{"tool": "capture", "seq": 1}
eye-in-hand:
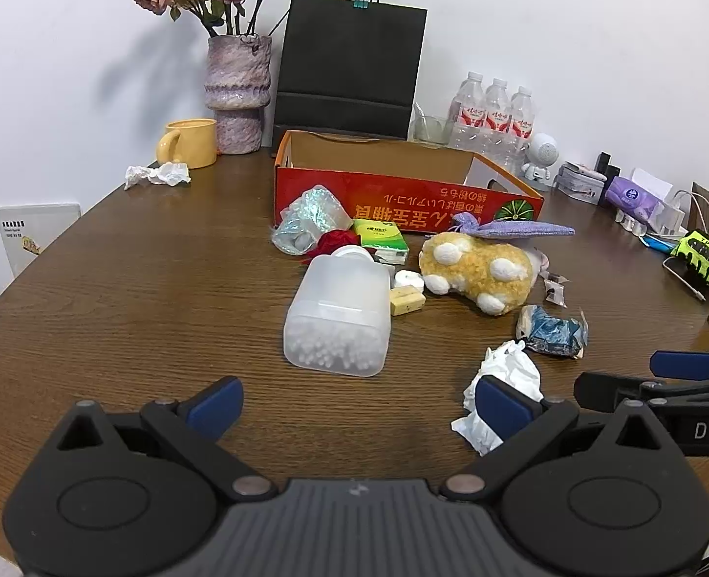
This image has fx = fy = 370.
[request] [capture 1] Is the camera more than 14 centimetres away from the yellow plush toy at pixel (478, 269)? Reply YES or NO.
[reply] YES.
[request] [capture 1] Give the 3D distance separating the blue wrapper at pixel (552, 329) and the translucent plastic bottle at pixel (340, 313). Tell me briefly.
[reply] They're about 18.7 centimetres apart.
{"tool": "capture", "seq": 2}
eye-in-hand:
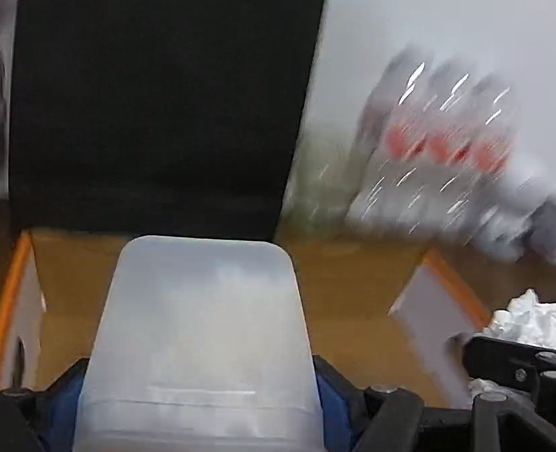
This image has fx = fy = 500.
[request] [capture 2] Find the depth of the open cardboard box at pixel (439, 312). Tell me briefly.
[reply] Approximately 40.3 centimetres.
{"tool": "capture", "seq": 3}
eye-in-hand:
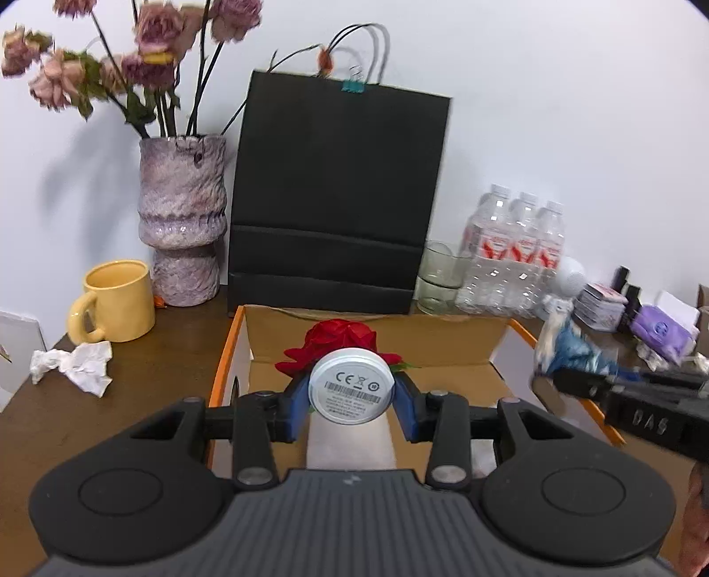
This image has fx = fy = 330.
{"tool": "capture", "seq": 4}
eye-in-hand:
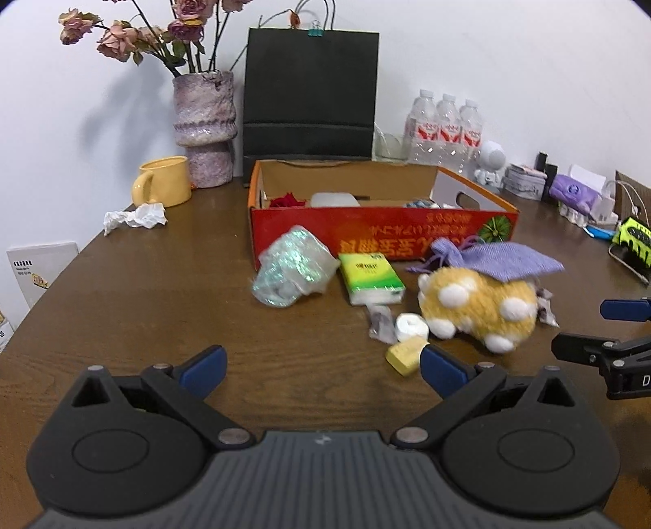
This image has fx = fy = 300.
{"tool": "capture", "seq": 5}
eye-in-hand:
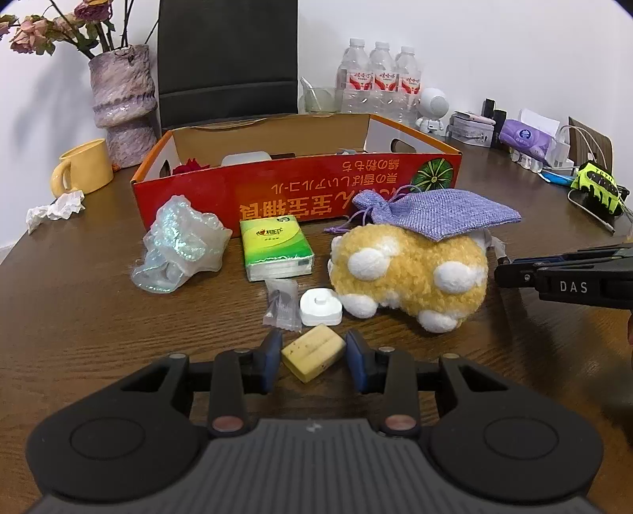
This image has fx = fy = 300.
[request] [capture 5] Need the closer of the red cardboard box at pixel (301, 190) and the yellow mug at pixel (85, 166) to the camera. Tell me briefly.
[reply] the red cardboard box
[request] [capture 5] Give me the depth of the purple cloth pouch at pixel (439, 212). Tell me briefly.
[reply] It's roughly 18.2 centimetres from the lens.
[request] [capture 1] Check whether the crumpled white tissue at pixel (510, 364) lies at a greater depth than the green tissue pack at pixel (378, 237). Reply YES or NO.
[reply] NO.
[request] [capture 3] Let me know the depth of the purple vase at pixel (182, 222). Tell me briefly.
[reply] About 38.1 centimetres from the camera.
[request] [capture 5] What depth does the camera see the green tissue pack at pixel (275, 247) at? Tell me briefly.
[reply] Depth: 22.1 centimetres.
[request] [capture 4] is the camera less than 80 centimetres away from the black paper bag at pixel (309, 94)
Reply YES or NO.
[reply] YES.
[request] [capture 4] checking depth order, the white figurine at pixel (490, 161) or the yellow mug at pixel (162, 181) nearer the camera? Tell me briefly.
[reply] Going with the yellow mug.
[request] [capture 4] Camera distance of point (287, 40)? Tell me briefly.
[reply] 45.2 centimetres.
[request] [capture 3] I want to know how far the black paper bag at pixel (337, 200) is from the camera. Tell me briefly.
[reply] Somewhere near 40.1 centimetres.
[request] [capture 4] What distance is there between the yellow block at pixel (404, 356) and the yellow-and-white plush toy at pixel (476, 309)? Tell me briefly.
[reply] Estimated: 6.8 centimetres.
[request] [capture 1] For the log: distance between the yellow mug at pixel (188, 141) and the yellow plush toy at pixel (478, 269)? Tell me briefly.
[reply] roughly 51.4 centimetres
